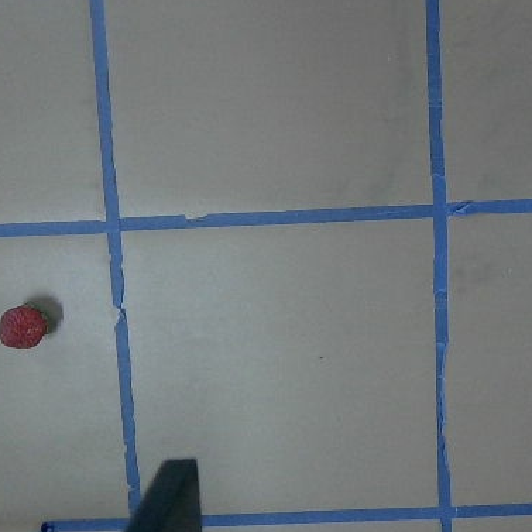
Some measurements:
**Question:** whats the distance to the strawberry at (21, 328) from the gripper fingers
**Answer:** Around 39.1 centimetres

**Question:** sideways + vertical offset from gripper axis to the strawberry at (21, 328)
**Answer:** 24.6 centimetres left / 4.0 centimetres down

